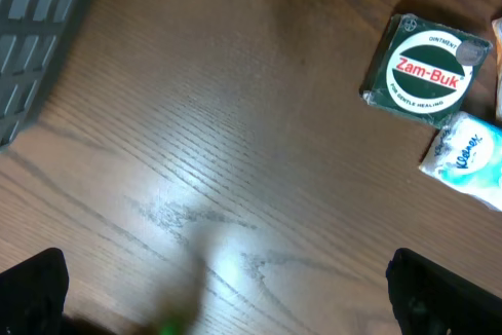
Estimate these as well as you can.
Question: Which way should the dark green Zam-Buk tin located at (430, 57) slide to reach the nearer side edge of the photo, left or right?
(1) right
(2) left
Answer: 1

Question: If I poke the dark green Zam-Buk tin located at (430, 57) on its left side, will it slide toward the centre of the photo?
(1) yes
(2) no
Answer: 2

